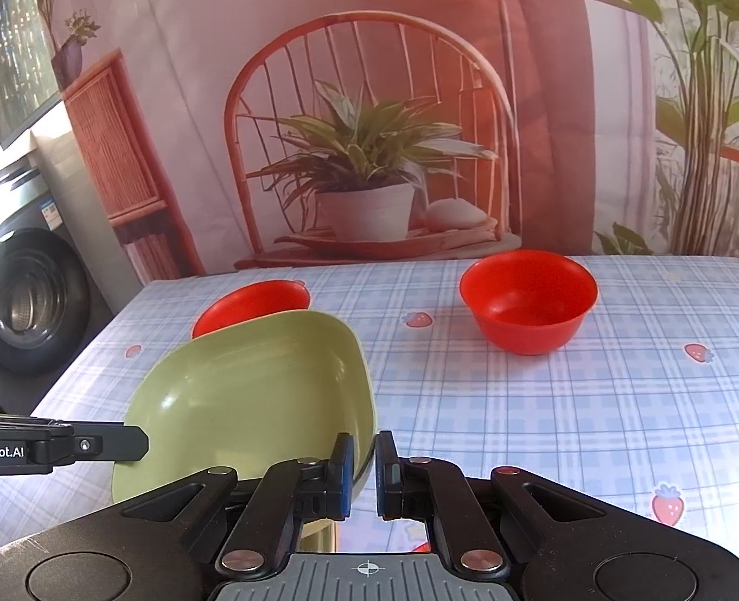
1. Which is nearer to us in this shot, the point at (221, 215) or the washing machine at (19, 304)? Return JSON.
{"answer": "point at (221, 215)"}
2. the depth at the point at (481, 97) in m? Return JSON.
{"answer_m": 0.465}
3. Estimate the camera's range to the point at (106, 278). In m, please. Return JSON.
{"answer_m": 1.311}
4. Work out how far the point at (100, 368) is from the camera's viewpoint. In m, please. Return JSON.
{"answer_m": 0.449}
5. Depth estimate for the point at (532, 404), please. In m, please. Return JSON.
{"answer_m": 0.281}
6. Distance from the washing machine at (19, 304) to the point at (263, 387) in m? Return JSON.
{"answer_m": 1.527}
7. The point at (481, 97) to the point at (100, 368), how far in m? Return JSON.
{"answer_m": 0.611}
8. Find the distance between the point at (49, 482) and the camera. In m, please. Return JSON.
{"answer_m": 0.291}
